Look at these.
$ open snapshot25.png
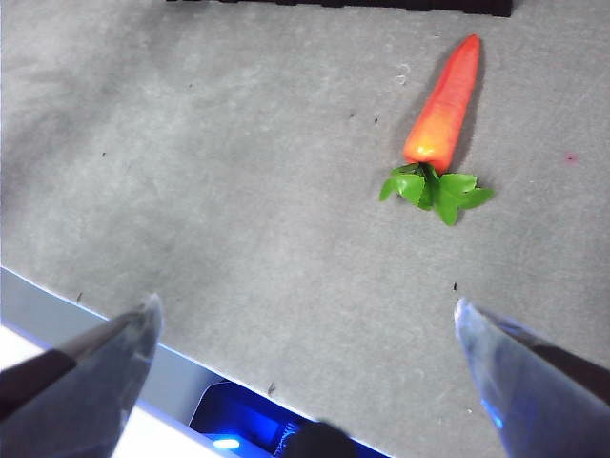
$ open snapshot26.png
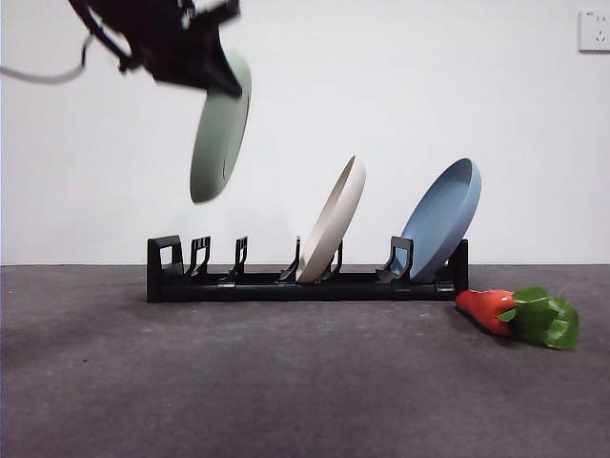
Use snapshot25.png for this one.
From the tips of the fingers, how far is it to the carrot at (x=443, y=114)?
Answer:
approx 25.8 cm
